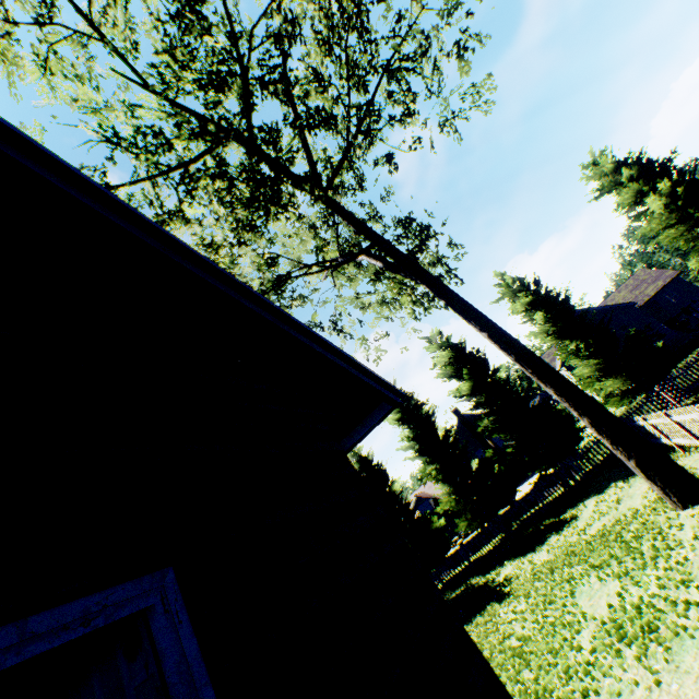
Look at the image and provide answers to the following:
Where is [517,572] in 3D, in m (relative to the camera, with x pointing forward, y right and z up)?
(12.81, 6.15, -8.19)

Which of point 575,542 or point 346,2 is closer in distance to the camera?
point 575,542

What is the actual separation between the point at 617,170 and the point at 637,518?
24.4 m

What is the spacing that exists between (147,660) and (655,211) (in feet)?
96.2

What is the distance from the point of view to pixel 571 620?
7.06m

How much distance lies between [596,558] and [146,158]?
17.7m

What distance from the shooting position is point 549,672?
607cm

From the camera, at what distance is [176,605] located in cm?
130

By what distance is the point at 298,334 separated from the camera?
130 inches

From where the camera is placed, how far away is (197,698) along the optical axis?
1.15 meters

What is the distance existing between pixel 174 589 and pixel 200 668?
276 millimetres

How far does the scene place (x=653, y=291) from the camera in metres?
48.0

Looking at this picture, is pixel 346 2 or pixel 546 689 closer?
pixel 546 689

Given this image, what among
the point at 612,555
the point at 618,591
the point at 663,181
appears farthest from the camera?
the point at 663,181

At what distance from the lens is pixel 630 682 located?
188 inches

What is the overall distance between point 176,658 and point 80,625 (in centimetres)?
33

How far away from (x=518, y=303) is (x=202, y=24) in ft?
69.9

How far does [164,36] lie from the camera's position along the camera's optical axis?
426 inches

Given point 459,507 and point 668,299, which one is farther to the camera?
point 668,299

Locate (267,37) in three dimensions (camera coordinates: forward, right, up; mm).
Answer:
(10539, -2487, 9403)

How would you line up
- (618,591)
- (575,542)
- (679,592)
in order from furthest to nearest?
(575,542), (618,591), (679,592)

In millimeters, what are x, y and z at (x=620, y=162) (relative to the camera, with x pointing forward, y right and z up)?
(22234, 17266, 11916)

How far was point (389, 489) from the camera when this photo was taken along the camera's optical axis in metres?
24.2
